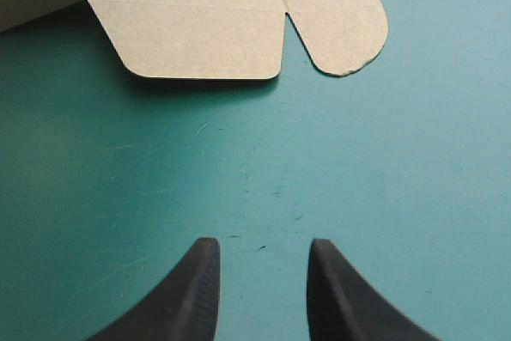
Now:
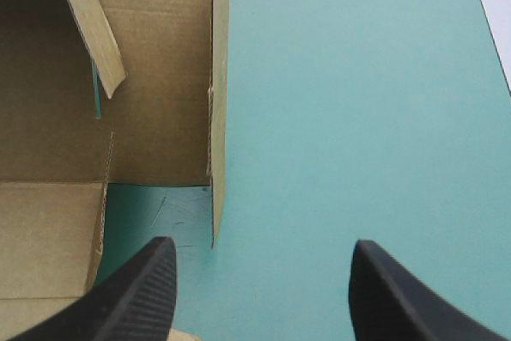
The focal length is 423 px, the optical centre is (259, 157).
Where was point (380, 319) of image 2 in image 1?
on the gripper
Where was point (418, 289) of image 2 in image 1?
on the gripper
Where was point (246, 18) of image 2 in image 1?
out of view
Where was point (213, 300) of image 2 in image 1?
[306, 147]
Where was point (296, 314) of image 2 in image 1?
[396, 175]
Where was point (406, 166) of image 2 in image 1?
out of view
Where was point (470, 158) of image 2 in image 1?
out of view
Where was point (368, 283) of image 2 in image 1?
on the gripper
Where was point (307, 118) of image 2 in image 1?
[416, 18]
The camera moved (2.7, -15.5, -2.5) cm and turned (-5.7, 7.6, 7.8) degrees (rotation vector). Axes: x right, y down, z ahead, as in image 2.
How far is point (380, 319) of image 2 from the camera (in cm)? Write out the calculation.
Same point in image 1: it moves with the camera, so can't triangulate
Depth by eye ≈ 9.8 cm
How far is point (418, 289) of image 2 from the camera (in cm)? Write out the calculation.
Same point in image 1: it moves with the camera, so can't triangulate
Depth by eye ≈ 9.2 cm
